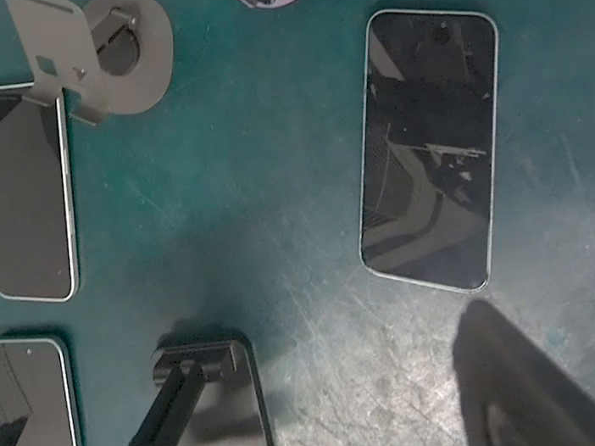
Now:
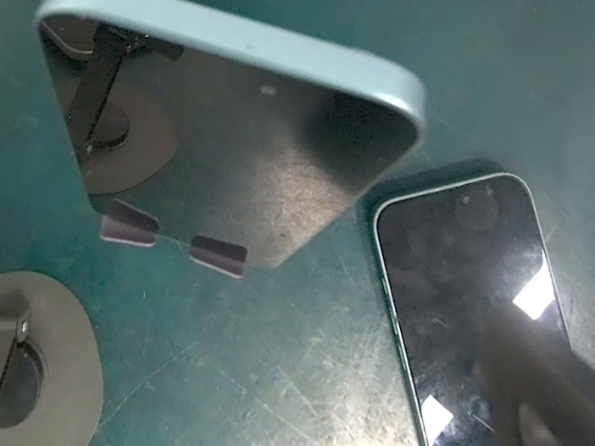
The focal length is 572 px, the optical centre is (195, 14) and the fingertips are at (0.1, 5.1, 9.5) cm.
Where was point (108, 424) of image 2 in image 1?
[169, 97]
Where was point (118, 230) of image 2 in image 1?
out of view
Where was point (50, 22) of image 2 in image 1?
out of view
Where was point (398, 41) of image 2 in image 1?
out of view
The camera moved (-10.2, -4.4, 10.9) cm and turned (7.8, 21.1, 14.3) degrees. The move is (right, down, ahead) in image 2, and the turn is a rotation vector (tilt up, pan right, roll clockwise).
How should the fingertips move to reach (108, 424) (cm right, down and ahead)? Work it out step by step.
In image 1: (169, 97)
Lens distortion: small, but non-square pixels can throw off triangulation
Depth ≈ 25.8 cm
Right of the camera ≈ -3.9 cm
Down from the camera ≈ 17.3 cm
From the fingertips = (right, down, depth) - fingertips = (-3.9, 17.3, 25.8) - (0.1, 5.1, 9.5) = (-4.0, 12.2, 16.3) cm
Between the fingers? no
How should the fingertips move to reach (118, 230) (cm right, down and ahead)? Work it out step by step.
In image 1: out of view, so can't triangulate
Depth ≈ 21.8 cm
Right of the camera ≈ -2.9 cm
Down from the camera ≈ 7.7 cm
From the fingertips = (right, down, depth) - fingertips = (-2.9, 7.7, 21.8) - (0.1, 5.1, 9.5) = (-3.0, 2.6, 12.3) cm
Between the fingers? no
